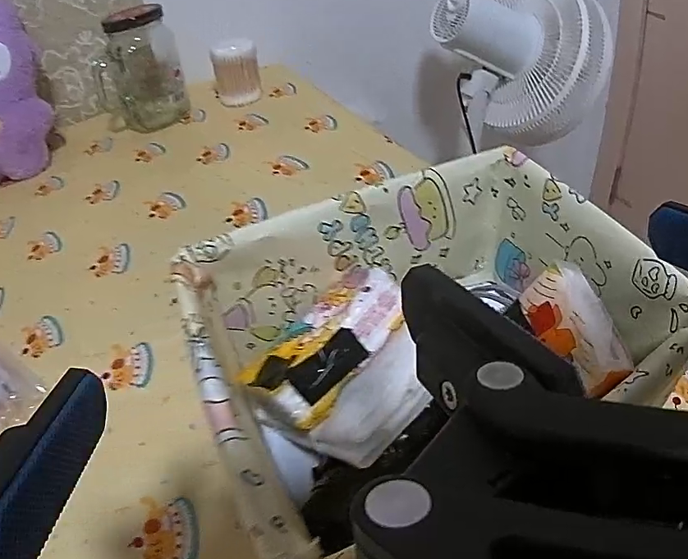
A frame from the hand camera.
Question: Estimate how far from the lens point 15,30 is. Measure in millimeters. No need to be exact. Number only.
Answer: 437

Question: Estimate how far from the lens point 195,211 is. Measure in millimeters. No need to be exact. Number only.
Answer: 418

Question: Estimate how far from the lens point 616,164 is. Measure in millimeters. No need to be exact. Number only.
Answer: 1195

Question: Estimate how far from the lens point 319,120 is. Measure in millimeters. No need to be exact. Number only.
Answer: 528

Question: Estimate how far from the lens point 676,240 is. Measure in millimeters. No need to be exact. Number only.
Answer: 132

